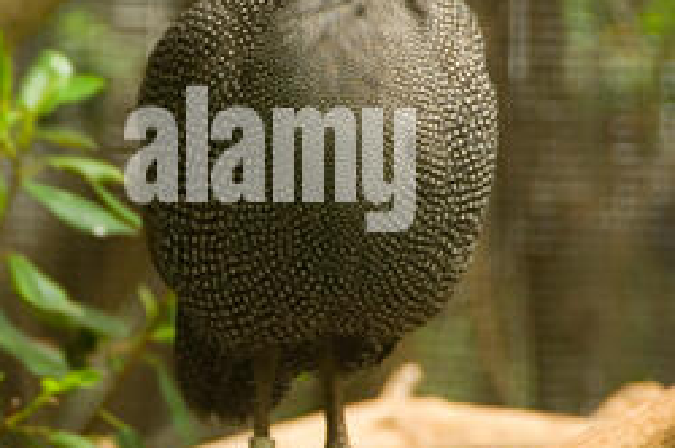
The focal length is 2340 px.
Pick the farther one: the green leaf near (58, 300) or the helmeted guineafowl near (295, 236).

Between the green leaf near (58, 300) and the helmeted guineafowl near (295, 236), the greater distance from the camera belongs to the green leaf.

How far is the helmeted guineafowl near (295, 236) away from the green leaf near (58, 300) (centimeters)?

The Euclidean distance from the helmeted guineafowl near (295, 236) to the green leaf near (58, 300) measures 25.1 cm.

